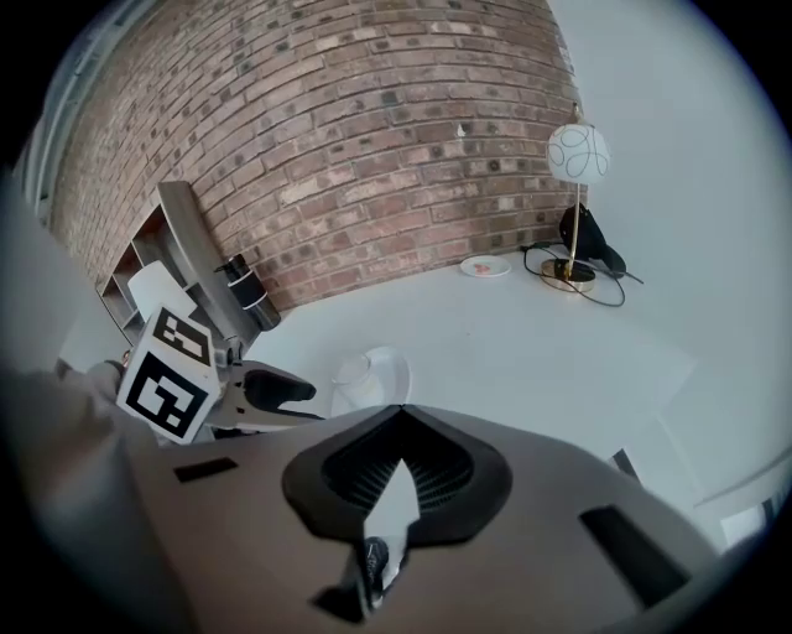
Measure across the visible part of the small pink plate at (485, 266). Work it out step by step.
Real span ≈ 15.1 cm
Edge pixels: (459, 266), (509, 266)
Apparent span = 509 - 459 = 50 px
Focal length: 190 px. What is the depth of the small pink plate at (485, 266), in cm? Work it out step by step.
Depth = focal length × real span / apparent span = 190 × 15.1 / 50 = 57.4 cm
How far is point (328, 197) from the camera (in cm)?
45.0
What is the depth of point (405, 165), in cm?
42.3
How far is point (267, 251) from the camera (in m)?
0.508
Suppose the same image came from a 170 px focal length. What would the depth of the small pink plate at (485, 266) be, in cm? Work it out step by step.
Depth = focal length × real span / apparent span = 170 × 15.1 / 50 = 51.3 cm
